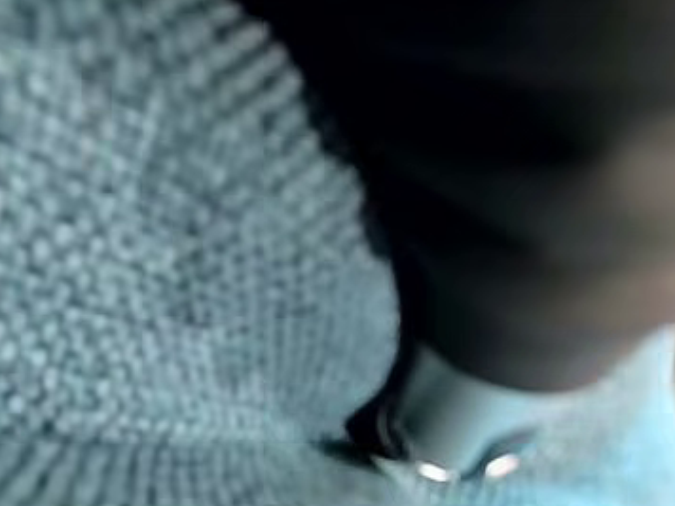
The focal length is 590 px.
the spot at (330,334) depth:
7.9 cm
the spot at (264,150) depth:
7.6 cm
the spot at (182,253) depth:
7.5 cm
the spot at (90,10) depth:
6.6 cm
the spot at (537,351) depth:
7.6 cm
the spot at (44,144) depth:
6.6 cm
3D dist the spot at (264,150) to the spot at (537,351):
4.2 cm
